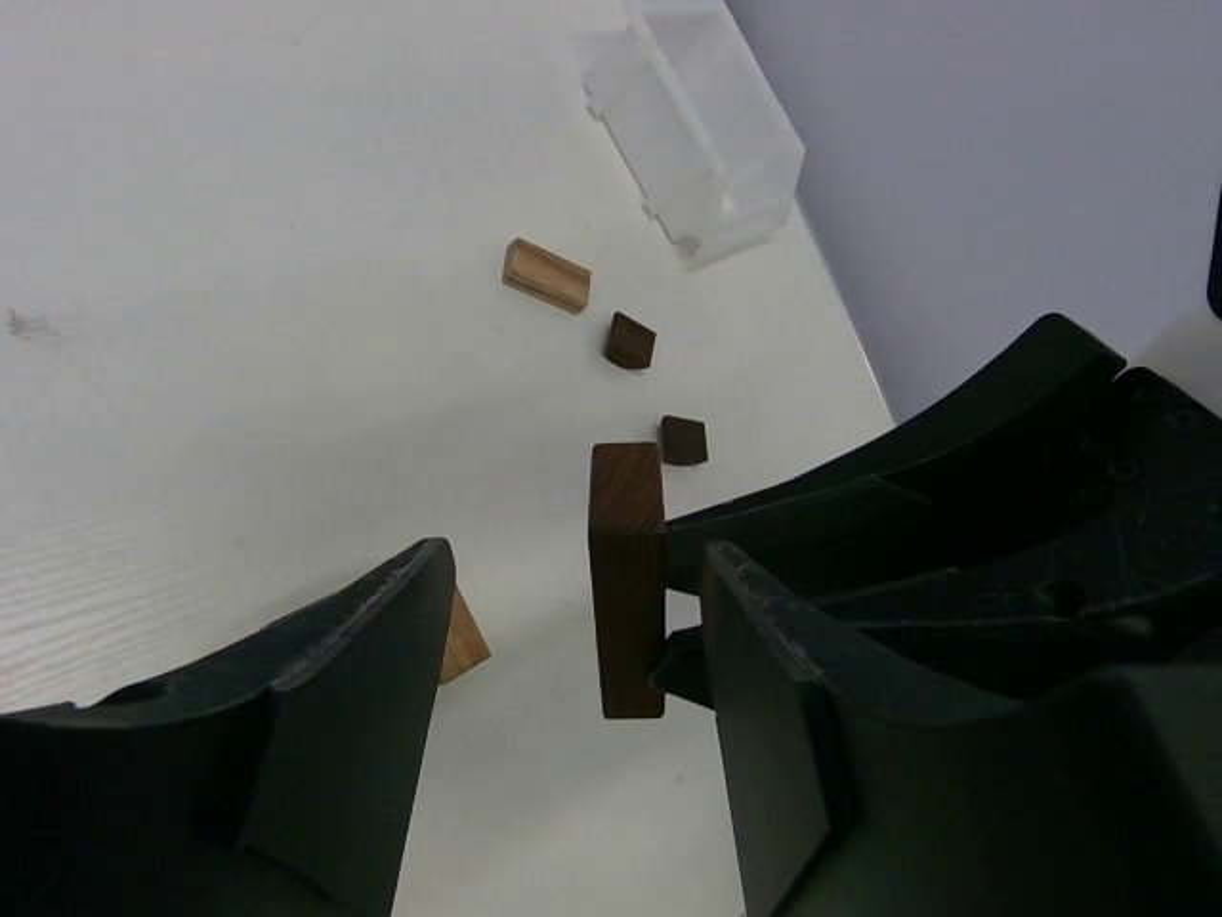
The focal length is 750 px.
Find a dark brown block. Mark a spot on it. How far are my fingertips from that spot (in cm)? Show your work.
Where the fingertips would meet: at (576, 556), depth ≈ 14.9 cm
Dark brown block: at (631, 342), depth ≈ 51.7 cm
Forward = object depth - fingertip depth = 51.7 - 14.9 = 36.8 cm
Right of the fingertips ≈ 2.4 cm
Down from the fingertips ≈ -10.5 cm
Straight-line distance = sqrt(forward^2 + right^2 + down^2) = sqrt(36.8^2 + 2.4^2 + (-10.5)^2) = 38.3 cm
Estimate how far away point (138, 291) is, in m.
0.367
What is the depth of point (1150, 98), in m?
0.542
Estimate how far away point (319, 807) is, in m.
0.081
